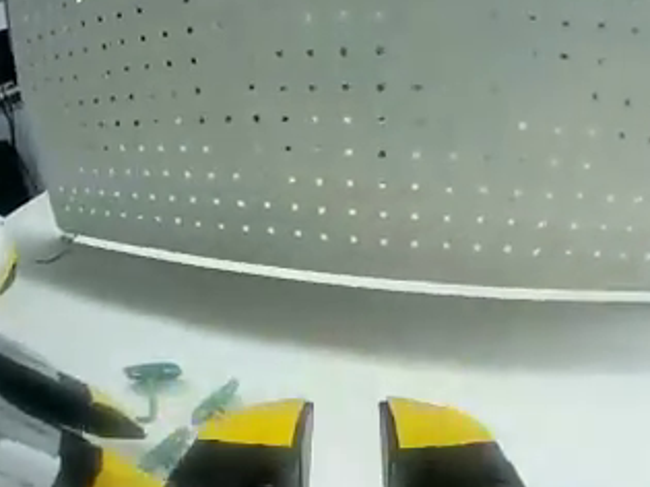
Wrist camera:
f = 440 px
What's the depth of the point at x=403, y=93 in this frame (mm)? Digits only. 291
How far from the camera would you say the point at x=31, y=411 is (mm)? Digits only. 165
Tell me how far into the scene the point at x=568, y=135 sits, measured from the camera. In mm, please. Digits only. 270
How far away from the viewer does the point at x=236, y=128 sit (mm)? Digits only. 346
